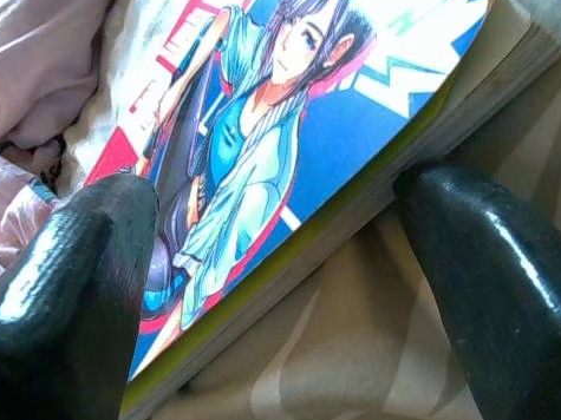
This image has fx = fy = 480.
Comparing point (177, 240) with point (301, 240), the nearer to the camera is point (301, 240).
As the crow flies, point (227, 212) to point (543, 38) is 80 millimeters.
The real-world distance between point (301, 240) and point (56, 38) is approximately 270 millimeters.
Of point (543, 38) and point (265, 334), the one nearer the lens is point (543, 38).
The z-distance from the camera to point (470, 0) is 78 millimeters.
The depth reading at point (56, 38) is 295 millimeters.
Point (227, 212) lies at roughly 124 millimeters from the camera.
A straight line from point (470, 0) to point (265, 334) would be 81 millimeters long.
